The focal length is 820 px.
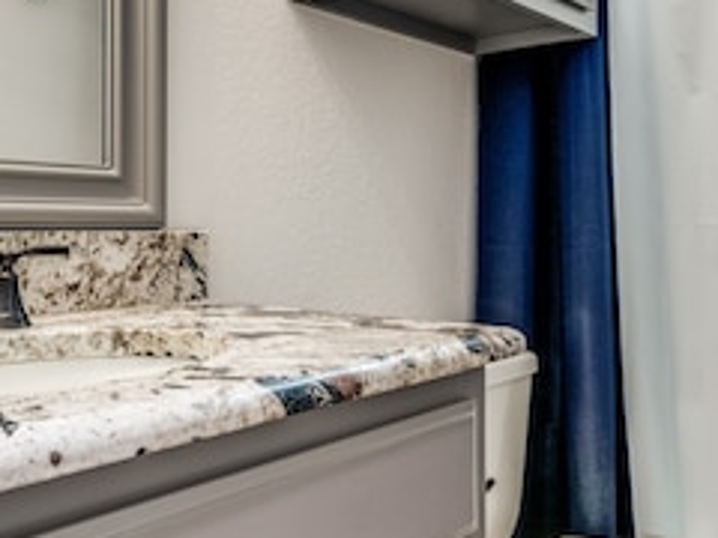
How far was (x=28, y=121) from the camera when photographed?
988mm

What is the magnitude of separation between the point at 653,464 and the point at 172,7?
1187mm

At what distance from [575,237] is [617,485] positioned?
471 millimetres

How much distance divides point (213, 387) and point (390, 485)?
0.66 ft

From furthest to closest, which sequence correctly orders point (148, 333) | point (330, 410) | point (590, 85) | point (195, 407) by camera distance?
point (590, 85)
point (148, 333)
point (330, 410)
point (195, 407)

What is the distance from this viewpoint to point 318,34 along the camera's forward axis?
1.27 meters

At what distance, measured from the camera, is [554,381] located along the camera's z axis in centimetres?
153

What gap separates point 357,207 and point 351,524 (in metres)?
0.79

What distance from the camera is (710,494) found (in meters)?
1.49

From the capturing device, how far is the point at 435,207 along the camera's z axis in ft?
5.00

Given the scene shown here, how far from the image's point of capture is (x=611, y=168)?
149 cm

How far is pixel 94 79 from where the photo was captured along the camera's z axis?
1.03 meters

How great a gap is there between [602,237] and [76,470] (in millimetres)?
1176

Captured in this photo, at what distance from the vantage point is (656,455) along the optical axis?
1550mm

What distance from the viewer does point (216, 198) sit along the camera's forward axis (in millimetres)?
1153

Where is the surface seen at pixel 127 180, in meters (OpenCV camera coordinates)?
(-0.28, -0.11, 1.05)

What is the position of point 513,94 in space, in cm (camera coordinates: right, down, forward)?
(30, -34, 155)

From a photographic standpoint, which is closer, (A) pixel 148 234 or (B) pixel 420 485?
(B) pixel 420 485

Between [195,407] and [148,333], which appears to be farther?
[148,333]

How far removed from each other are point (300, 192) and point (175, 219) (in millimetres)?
221

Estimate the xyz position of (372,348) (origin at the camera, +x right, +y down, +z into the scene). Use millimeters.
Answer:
(14, 65, 682)

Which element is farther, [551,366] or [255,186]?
[551,366]

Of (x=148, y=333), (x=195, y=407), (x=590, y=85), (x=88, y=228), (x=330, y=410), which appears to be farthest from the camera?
(x=590, y=85)
